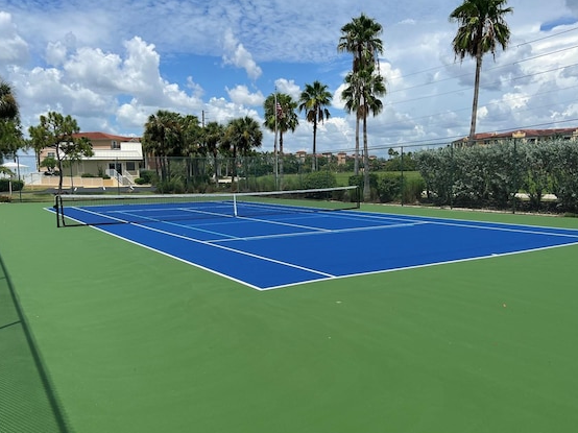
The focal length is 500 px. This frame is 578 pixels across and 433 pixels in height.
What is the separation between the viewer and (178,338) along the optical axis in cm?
502

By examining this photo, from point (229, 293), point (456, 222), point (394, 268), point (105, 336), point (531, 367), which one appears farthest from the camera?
point (456, 222)

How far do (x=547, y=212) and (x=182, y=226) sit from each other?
13312 millimetres

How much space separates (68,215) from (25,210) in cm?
421

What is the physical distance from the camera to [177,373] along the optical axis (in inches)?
164

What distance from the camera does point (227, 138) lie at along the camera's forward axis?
51.2 metres

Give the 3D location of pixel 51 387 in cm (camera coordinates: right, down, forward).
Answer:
(-187, 135, 396)

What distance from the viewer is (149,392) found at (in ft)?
12.5

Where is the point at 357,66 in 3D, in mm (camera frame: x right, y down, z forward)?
(4381, -9622, 31775)

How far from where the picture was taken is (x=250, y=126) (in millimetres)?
50732

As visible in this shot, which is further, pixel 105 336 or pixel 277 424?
pixel 105 336

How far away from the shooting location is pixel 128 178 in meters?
51.2

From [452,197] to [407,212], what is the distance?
8.61ft

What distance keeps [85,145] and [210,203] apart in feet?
50.6

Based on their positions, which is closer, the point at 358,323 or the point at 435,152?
the point at 358,323

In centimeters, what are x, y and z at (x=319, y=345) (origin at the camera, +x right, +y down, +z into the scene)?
(30, 124, 477)

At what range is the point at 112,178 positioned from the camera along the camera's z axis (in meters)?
56.4

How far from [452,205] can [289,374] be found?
19.3 meters

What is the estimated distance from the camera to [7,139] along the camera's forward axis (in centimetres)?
4431

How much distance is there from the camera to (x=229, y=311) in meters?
5.92

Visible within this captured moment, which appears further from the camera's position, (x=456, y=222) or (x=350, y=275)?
(x=456, y=222)

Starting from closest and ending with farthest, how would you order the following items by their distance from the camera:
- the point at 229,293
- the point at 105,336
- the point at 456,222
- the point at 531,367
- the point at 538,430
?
the point at 538,430 → the point at 531,367 → the point at 105,336 → the point at 229,293 → the point at 456,222

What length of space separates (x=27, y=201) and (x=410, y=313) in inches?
1133
